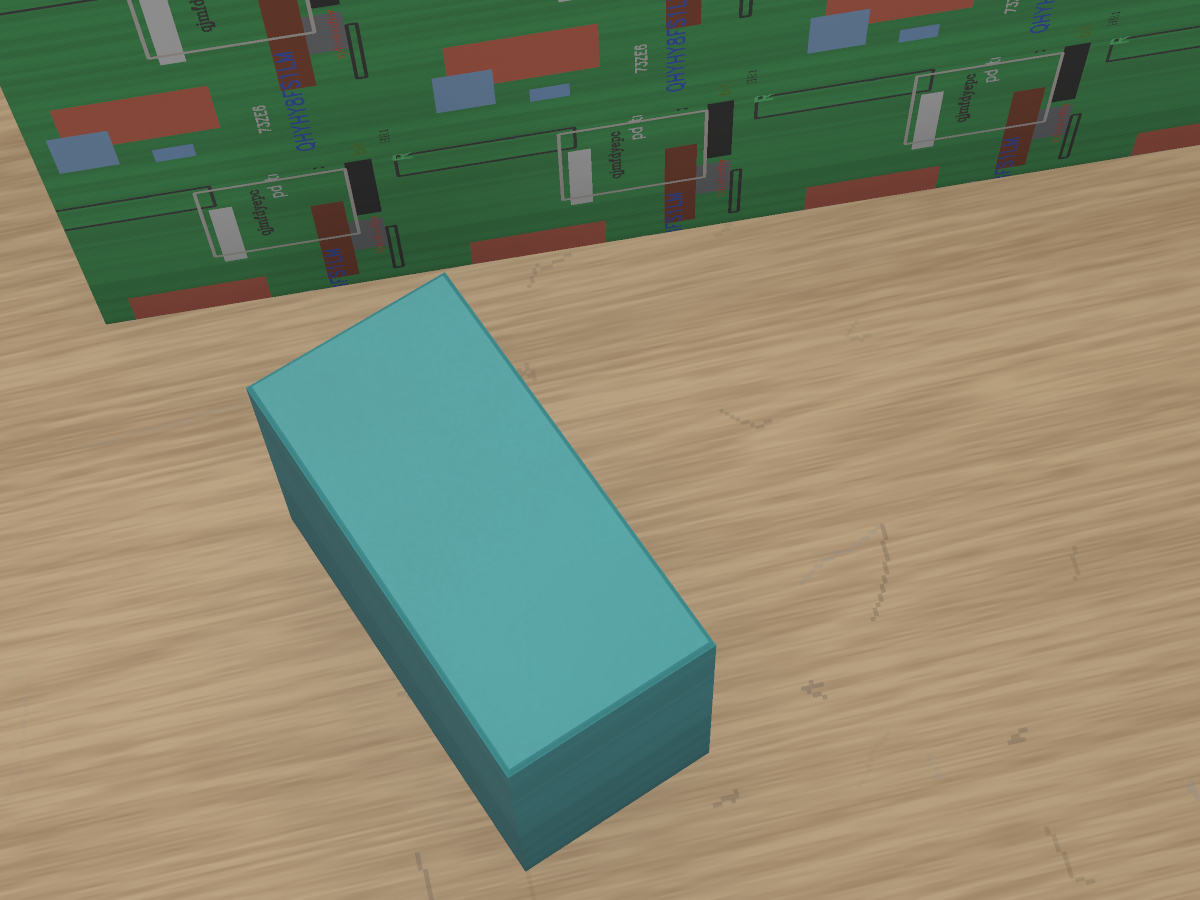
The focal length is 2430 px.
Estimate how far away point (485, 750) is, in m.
0.35
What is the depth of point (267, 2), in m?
0.36
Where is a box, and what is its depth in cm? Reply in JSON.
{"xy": [489, 568], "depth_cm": 36.0}
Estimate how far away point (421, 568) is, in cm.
36.0
